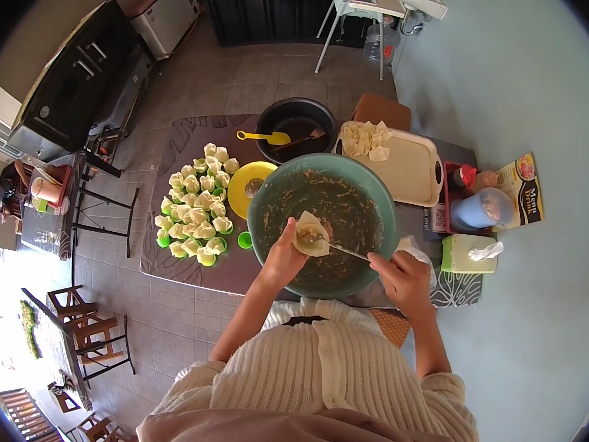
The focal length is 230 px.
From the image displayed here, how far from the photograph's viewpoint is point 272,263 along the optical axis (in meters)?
0.344

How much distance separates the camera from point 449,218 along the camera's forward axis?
61.6 centimetres

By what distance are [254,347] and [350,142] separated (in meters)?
0.622

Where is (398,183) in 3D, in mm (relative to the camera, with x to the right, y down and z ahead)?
(330, -120, 663)

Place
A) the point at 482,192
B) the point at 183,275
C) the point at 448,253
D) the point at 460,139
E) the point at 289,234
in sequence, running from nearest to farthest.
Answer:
the point at 289,234 < the point at 482,192 < the point at 448,253 < the point at 183,275 < the point at 460,139

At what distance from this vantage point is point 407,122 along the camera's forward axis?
1.013m

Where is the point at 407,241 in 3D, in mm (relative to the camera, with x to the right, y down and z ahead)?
(334, 59, 608)

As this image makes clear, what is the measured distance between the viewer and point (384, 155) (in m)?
0.655

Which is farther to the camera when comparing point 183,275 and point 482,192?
point 183,275

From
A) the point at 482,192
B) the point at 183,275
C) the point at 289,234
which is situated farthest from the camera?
the point at 183,275

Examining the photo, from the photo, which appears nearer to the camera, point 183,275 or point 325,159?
point 325,159

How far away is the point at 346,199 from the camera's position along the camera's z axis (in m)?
0.660

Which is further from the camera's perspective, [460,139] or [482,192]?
[460,139]

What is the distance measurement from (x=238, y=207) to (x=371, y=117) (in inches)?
30.69

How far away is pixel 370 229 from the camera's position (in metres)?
0.603

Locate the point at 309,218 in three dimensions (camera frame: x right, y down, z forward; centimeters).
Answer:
(2.5, -0.4, 38.0)

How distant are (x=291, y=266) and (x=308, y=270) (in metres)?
0.254

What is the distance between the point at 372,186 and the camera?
0.550m

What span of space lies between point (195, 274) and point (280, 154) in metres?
0.459

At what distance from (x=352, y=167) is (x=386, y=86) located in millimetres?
1562

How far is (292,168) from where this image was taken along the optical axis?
0.558m

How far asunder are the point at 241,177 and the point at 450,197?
695mm

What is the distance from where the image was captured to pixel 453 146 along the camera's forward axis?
0.675 metres
